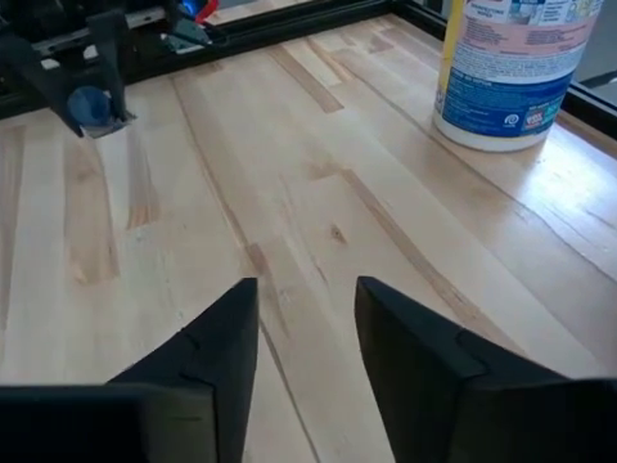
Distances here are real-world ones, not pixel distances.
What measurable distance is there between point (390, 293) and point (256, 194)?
29.0 cm

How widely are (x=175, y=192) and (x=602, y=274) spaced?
343 millimetres

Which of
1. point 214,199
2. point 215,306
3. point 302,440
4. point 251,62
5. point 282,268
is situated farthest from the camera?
point 251,62

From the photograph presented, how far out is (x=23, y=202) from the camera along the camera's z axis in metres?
0.39

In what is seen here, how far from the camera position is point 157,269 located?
1.058 feet

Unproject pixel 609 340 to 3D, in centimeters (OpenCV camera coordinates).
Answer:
(18.3, 6.6, 26.9)

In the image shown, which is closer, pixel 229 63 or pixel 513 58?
pixel 513 58

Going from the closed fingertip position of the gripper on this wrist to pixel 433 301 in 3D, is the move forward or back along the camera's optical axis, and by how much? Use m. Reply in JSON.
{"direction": "forward", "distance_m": 0.183}

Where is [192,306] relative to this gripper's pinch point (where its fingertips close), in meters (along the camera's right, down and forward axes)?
(-0.086, 0.037, 0.188)

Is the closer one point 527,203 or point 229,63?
point 527,203

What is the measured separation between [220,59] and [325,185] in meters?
0.31

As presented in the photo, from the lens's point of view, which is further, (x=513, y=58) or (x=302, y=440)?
(x=513, y=58)

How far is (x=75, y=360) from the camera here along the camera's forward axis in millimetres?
271

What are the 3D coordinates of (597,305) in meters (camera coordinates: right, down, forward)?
(0.186, 0.048, 0.286)

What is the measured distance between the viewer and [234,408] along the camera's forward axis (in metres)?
0.07

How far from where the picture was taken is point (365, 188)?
0.37 meters

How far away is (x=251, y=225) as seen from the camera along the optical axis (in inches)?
13.77

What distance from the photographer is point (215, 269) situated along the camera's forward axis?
12.61 inches

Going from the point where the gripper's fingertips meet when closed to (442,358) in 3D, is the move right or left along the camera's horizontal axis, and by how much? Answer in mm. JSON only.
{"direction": "right", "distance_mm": 19}

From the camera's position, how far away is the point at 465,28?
0.34 metres

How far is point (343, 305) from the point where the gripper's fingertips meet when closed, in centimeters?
18.8

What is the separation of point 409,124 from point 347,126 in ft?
0.20

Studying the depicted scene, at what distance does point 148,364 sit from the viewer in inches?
2.45

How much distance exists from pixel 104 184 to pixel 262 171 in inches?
6.21

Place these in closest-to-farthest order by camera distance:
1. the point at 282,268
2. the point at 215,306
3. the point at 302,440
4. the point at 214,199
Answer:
1. the point at 215,306
2. the point at 302,440
3. the point at 282,268
4. the point at 214,199

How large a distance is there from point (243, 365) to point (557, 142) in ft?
1.37

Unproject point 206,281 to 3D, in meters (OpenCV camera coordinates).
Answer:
(-0.078, 0.037, 0.313)
